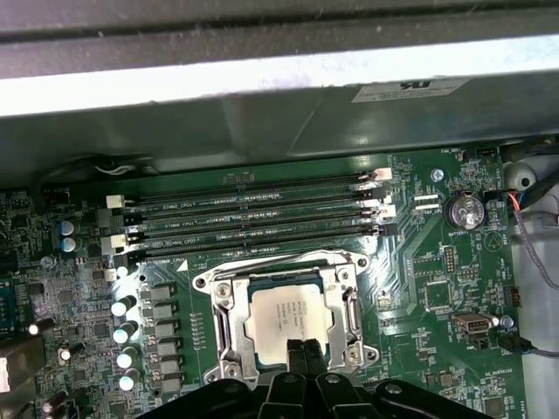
Range to the spot at (295, 285)? 19.5 centimeters
So how far is the spot at (44, 225) from the spot at (295, 285)? 14.3 centimeters
how far away is the spot at (533, 243) from the camera in this shot 23.1 centimeters
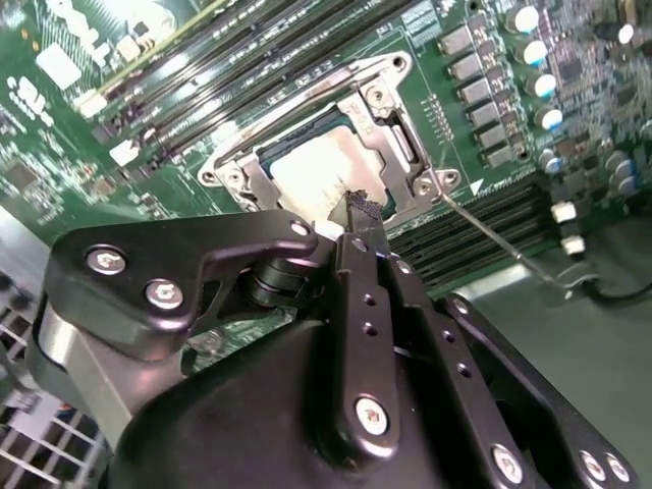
Range to the spot at (218, 210)? 19.2 centimeters
So how far is the spot at (218, 210) from the spot at (636, 380)? 18.3 centimeters
how far away is the spot at (139, 164) from the camera in this shot 16.2 centimeters
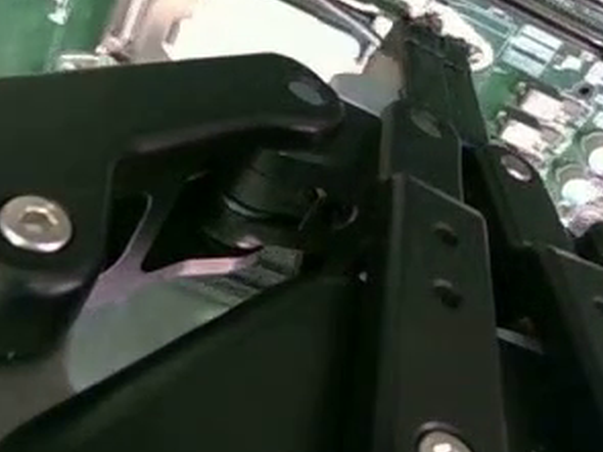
Range to the spot at (107, 291)? 9.9 centimeters
So how far is the spot at (332, 236) from the spot at (413, 287)? 3.0 centimeters
how far away is the spot at (413, 287) from the camera in this shot 8.4 centimeters
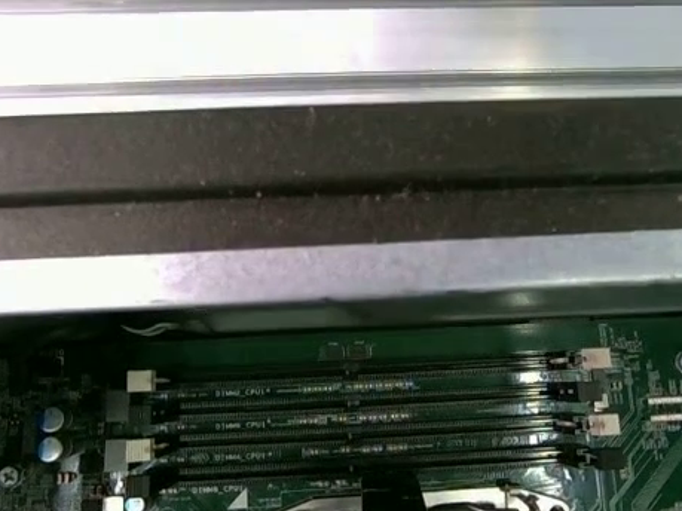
Range to the spot at (538, 269)? 5.5 centimeters
So how far is the spot at (37, 456) from the spot at (192, 435)? 5.1 centimeters
how far away is the spot at (204, 397) from the camera in this shot 19.3 centimeters
